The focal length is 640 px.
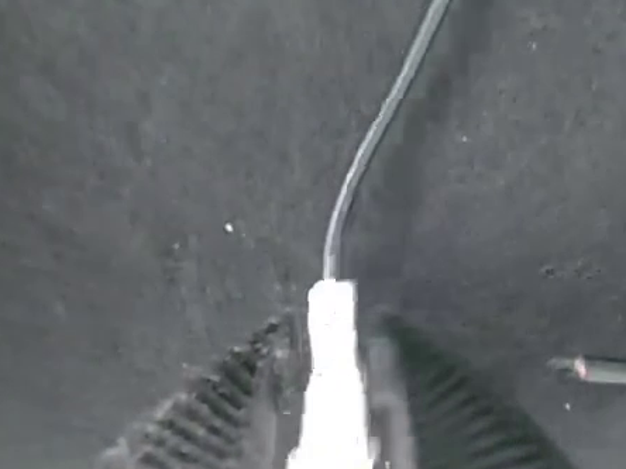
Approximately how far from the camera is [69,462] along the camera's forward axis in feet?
0.521

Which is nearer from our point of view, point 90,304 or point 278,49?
point 278,49

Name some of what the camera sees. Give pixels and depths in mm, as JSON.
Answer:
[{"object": "white plug", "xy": [332, 441], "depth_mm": 114}]

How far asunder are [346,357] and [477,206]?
42 millimetres

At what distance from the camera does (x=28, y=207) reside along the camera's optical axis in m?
0.138

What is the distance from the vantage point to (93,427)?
0.155 metres

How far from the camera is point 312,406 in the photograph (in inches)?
4.58

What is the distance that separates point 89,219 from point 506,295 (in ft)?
0.297

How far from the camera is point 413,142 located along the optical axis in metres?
0.128

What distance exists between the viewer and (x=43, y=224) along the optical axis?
13.9 cm

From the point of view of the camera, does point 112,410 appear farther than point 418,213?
Yes

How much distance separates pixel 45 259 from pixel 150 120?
39 mm

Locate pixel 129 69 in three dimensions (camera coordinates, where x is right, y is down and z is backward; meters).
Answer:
(-0.035, -0.032, -0.127)

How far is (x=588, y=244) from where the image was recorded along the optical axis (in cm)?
13.2

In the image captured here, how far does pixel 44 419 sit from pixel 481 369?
0.103m

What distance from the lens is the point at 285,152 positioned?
131 millimetres

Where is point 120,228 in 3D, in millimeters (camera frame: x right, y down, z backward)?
(-41, -1, -138)
